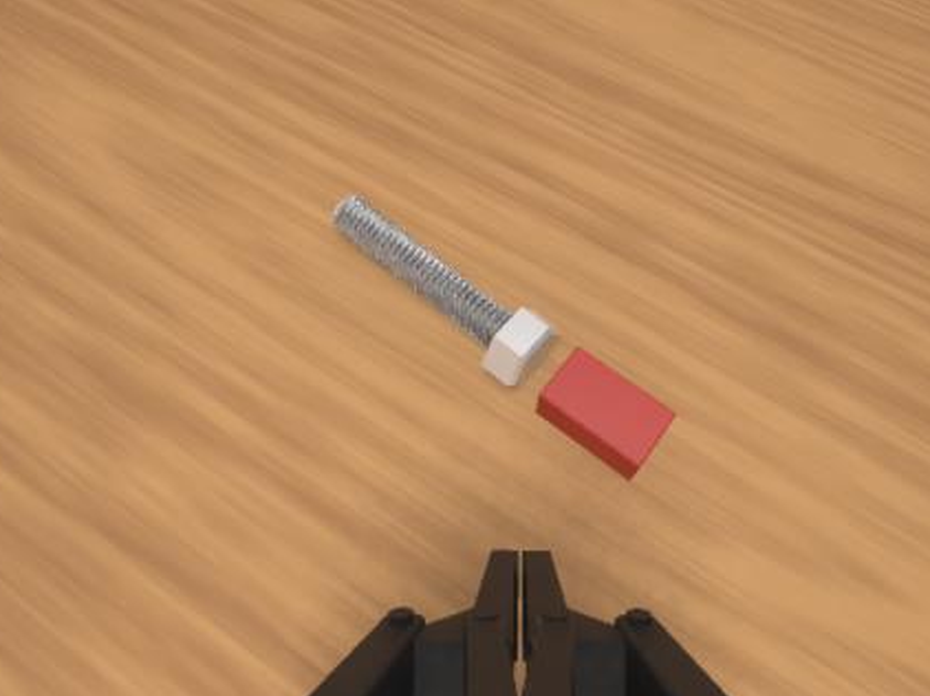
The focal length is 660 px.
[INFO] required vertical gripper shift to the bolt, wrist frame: up 80 millimeters
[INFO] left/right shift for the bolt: left 31 millimeters
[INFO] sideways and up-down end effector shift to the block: right 34 millimeters; up 30 millimeters
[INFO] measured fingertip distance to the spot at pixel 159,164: 305 millimeters
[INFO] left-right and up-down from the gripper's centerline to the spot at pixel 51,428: left 200 millimeters; up 22 millimeters
